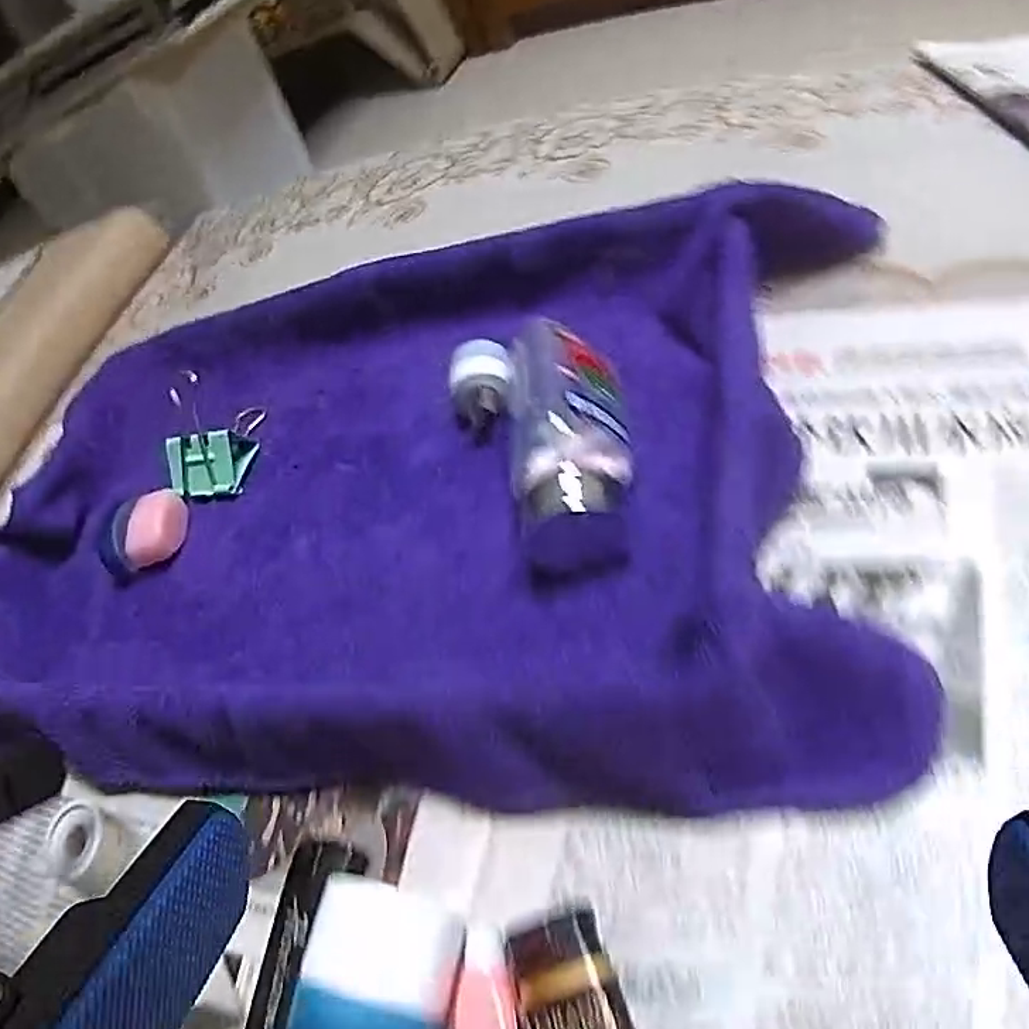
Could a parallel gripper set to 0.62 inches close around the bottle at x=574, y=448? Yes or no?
no

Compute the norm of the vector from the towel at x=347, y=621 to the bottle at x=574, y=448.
3.8 inches

